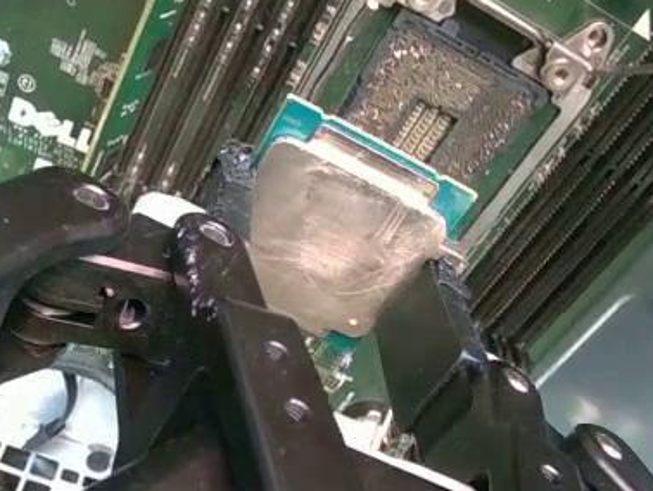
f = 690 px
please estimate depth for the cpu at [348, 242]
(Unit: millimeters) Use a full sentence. From the viewpoint of this photo, the cpu at [348, 242] is 147 mm away.
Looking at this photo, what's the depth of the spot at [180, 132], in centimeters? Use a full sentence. The camera sees the spot at [180, 132] at a depth of 20.5 cm.
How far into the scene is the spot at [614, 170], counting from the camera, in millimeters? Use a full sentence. The spot at [614, 170] lies at roughly 215 mm from the camera.
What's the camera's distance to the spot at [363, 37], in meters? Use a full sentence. Looking through the camera, the spot at [363, 37] is about 0.195 m away.
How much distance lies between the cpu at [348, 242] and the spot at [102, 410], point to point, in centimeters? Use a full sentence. The actual distance between the cpu at [348, 242] and the spot at [102, 410] is close to 18.5 cm.
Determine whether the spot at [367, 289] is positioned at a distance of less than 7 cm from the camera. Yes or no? No
